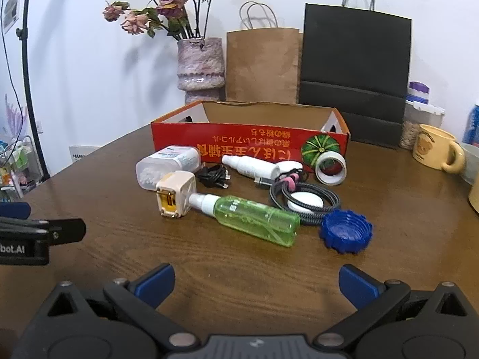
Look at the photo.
The gripper is over the green spray bottle at (256, 219) and must go to the yellow bear mug. Which way across the image should it move, right or left?
right
If a depth cutoff kept only the closer of the green spray bottle at (256, 219) and the yellow bear mug, would the green spray bottle at (256, 219) be cut out?
no
If a sheet were pulled sideways across the picture so it covered the yellow bear mug before the green spray bottle at (256, 219), which side would it come from, right or left?
right
If a depth cutoff kept only the closer of the green spray bottle at (256, 219) and the yellow bear mug, would the green spray bottle at (256, 219) be kept?
yes
Suppose a fan blew on the white tape roll from the side that faces away from the centre of the picture. Which way would it get pushed, right or left?
left
